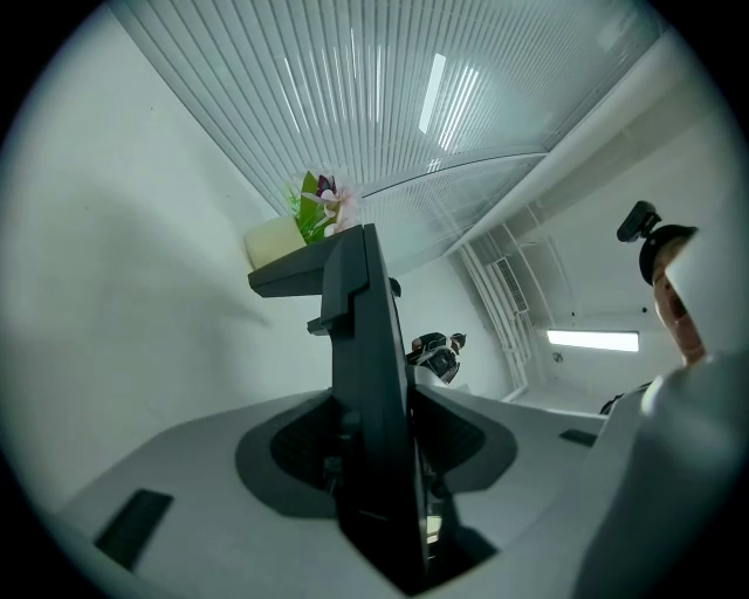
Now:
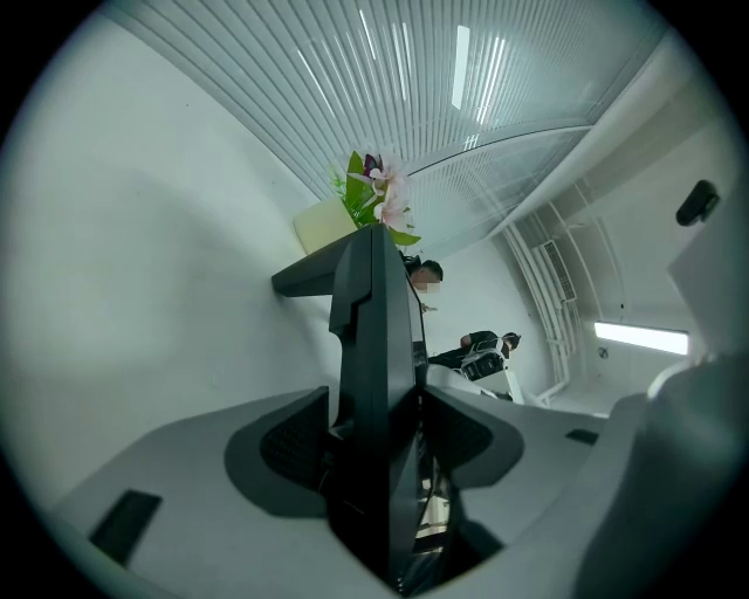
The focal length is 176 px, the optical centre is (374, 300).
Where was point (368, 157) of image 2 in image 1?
[321, 178]
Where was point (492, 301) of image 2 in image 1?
[449, 315]
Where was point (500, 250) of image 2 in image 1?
[455, 268]
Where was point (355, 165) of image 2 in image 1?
[309, 185]
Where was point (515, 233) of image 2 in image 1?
[470, 251]
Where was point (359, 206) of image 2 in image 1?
[312, 225]
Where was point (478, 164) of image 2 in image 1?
[435, 188]
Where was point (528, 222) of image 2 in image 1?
[482, 242]
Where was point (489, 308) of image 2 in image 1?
[447, 322]
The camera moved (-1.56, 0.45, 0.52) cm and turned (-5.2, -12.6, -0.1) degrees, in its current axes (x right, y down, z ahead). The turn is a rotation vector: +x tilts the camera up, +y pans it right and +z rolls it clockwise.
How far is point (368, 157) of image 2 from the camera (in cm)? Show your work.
Match in image 1: (321, 178)
Lens distortion: too large to triangulate
Estimated depth: about 16.9 cm
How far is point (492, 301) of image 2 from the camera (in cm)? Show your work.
Match in image 1: (449, 315)
Lens distortion: too large to triangulate
Estimated depth: about 244.4 cm
